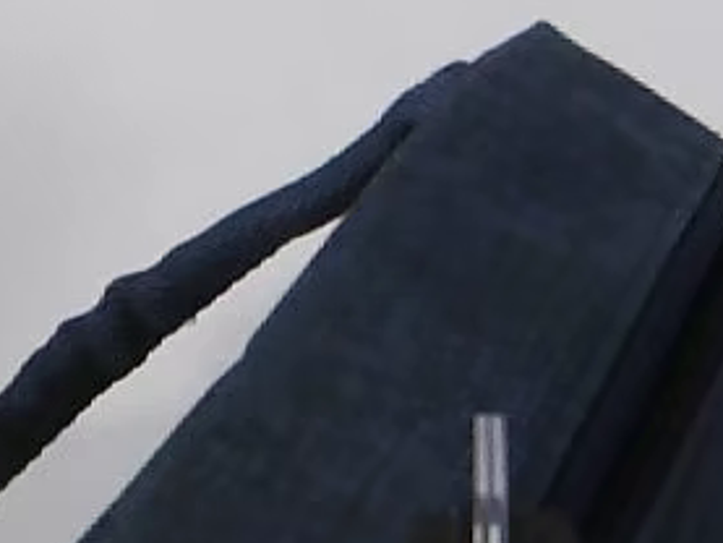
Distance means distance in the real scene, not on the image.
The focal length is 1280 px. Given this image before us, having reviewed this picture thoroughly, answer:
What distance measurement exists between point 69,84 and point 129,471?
0.16 m

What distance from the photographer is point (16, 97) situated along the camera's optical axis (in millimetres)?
473

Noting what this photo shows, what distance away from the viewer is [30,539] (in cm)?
37.2

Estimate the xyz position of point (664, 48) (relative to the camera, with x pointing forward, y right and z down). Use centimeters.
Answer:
(49.9, 11.9, -8.8)

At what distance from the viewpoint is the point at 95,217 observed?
0.44 metres

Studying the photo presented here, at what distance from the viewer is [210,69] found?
0.49 metres

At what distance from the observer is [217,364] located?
0.41 meters

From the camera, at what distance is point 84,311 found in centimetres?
41.6

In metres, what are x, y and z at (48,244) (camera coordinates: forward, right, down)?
(0.433, -0.101, -0.009)

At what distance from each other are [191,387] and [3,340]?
0.06 m

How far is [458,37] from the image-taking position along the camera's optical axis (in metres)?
0.50

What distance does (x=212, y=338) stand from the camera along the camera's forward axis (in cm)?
41.3
